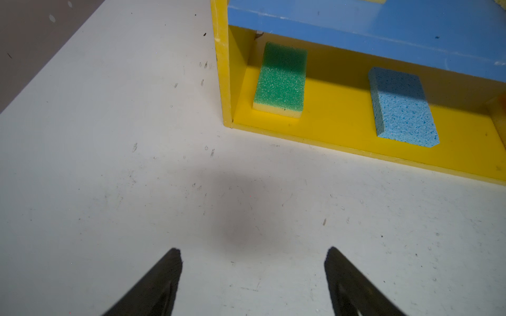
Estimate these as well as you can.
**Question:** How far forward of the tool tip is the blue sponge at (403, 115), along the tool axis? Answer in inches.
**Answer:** In the gripper's forward direction, the gap from the tips to the blue sponge at (403, 115) measures 7.2 inches.

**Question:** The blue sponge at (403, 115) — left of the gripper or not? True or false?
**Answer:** False

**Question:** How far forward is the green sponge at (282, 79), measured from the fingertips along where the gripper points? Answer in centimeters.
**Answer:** The forward distance from the fingertips along the gripper's axis to the green sponge at (282, 79) is 20.6 centimeters.

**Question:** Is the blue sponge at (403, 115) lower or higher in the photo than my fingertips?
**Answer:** In the photo, the blue sponge at (403, 115) appears higher than the fingertips.

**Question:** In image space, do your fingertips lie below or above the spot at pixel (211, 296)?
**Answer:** The fingertips appear above the spot at pixel (211, 296) in the 2D image.

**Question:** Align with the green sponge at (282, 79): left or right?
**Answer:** Relative to the gripper, the green sponge at (282, 79) is on the right.

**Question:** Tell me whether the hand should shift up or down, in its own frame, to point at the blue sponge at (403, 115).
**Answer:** In the gripper's own frame, pointing straight at the blue sponge at (403, 115) requires the gripper to move up.

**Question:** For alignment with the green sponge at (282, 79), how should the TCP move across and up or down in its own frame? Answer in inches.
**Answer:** In the gripper frame, pointing the fingers straight at the green sponge at (282, 79) calls for a shift of 1.7 inches right and 2.5 inches up.

